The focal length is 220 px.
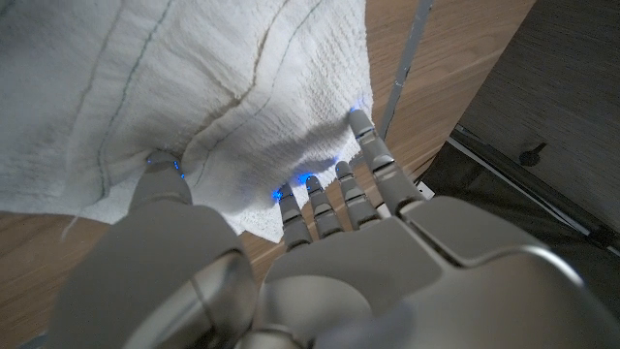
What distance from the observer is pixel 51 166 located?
0.094 metres
